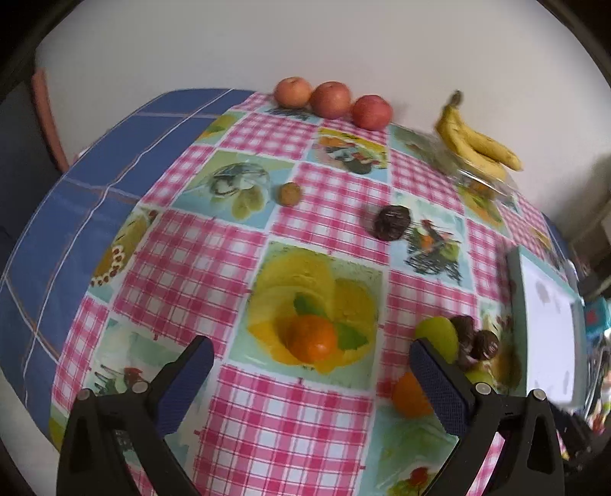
**what depth is the point at x=433, y=387 at
[cm]**
Approx. 7.6 centimetres.

**What's the depth of the point at x=474, y=200 in this frame? [cm]**
Approx. 31.7 centimetres.

**is the point at x=208, y=91 nearer to camera compared to the point at x=123, y=385
(Y/N)**
N.

**which one is more distant the point at x=443, y=90 or the point at x=297, y=464**
The point at x=443, y=90.

**How far away does the point at x=243, y=190 sit from the point where this was shot? [cm]**
Approx. 24.5 centimetres.

